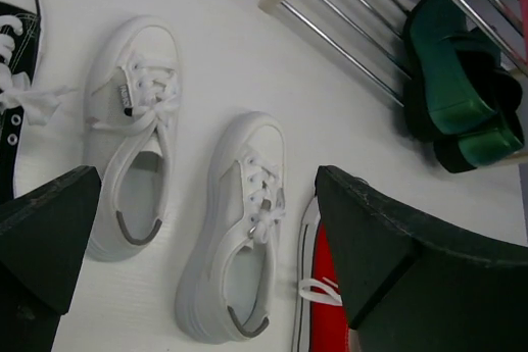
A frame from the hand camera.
If a robot told to pick up whichever of the white sneaker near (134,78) or the red shoe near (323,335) is on the right grabbed the wrong one, which did it grab? Answer: The white sneaker
To move the view from the red shoe over to the white sneaker, should the camera pan right or left? Answer: Left
Scanning this photo from bottom to top, which of the red shoe or the white sneaker do you reach last? Answer: The white sneaker
